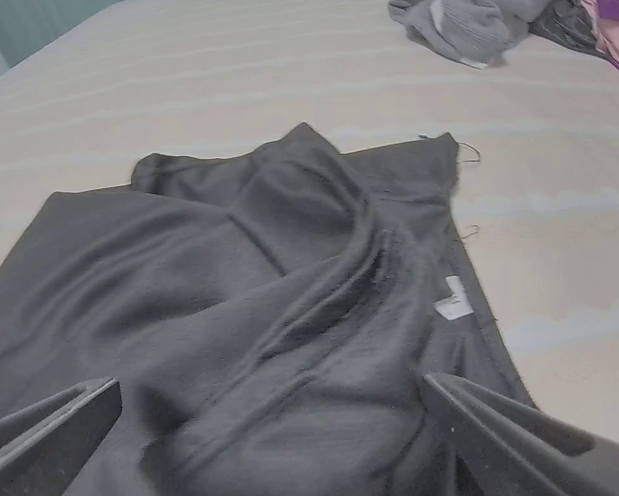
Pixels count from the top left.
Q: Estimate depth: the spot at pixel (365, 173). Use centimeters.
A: 18.4 cm.
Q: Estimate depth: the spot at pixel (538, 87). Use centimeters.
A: 26.0 cm.
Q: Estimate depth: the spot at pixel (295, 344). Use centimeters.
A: 11.9 cm.
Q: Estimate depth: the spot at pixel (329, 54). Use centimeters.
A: 32.5 cm.
